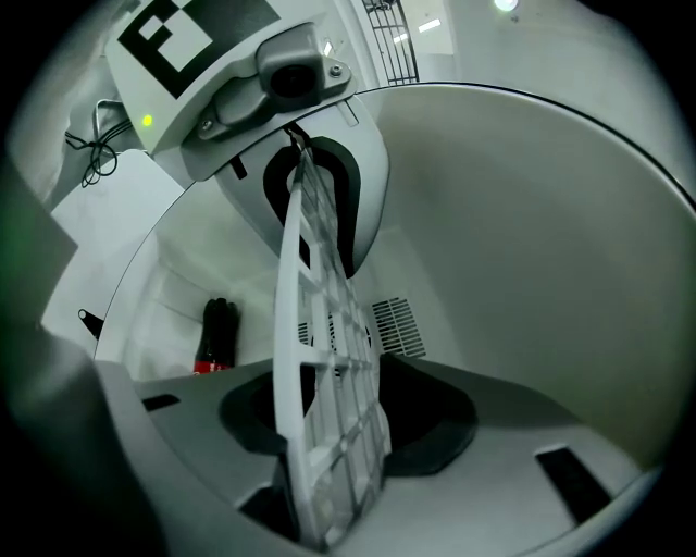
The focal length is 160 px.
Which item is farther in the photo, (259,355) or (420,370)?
(259,355)

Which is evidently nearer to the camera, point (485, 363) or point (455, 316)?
point (485, 363)

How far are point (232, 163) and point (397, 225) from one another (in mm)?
255

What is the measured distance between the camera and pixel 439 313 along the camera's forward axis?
186mm

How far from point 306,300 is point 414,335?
0.167 m

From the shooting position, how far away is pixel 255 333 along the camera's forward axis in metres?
0.257

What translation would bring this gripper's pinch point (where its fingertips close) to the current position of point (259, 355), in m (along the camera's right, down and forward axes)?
(-0.140, 0.080, 0.128)

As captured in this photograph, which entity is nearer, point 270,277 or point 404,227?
point 404,227

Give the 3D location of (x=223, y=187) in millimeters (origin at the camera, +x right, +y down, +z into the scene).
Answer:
(-71, -50, 74)

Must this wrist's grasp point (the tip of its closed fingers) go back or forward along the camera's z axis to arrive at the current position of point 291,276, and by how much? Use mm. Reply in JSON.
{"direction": "back", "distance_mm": 42}

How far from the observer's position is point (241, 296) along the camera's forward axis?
0.306m

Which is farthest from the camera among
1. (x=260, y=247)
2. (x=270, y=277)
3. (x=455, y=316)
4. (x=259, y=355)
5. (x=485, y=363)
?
(x=270, y=277)

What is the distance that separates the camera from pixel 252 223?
8.8cm

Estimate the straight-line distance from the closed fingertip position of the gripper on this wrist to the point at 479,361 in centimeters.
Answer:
14.8

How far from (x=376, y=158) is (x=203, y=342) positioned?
1.116 feet

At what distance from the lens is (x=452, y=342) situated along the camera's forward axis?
0.164 metres

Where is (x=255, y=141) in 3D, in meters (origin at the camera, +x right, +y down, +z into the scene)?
(-0.049, -0.069, 0.065)

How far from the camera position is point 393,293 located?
8.83 inches

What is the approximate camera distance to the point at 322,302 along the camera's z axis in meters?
0.083

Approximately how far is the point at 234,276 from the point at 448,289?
37.6 centimetres

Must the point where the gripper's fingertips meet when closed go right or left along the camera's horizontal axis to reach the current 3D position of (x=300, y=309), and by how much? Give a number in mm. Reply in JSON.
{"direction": "left", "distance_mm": 69}

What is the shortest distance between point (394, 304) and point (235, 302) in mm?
313

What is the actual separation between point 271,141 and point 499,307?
205 millimetres

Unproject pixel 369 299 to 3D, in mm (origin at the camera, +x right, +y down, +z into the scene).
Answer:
(30, 36, 230)

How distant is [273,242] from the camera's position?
9.5 centimetres

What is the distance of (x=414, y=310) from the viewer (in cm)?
20.2

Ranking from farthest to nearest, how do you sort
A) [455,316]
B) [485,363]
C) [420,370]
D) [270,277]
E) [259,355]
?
[270,277] → [259,355] → [455,316] → [485,363] → [420,370]
